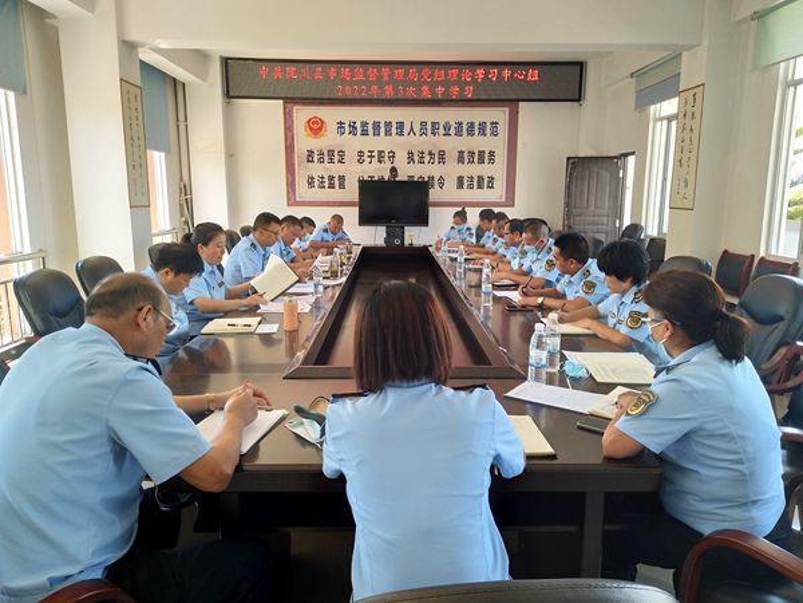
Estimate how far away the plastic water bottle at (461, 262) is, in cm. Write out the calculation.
Endpoints: (461, 245), (460, 282)
Actual span ≈ 34.3 cm
Apparent span = √((461 - 460)² + (282 - 245)²) = 37 px
Focal length ≈ 600 px
Distance = focal length × actual span / apparent span = 600 × 34.3 / 37 = 556.2 cm
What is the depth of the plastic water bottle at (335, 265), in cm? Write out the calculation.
Endpoints: (336, 249), (335, 278)
Actual span ≈ 24.5 cm
Apparent span = √((336 - 335)² + (278 - 249)²) = 29 px
Distance = focal length × actual span / apparent span = 600 × 24.5 / 29 = 506.9 cm
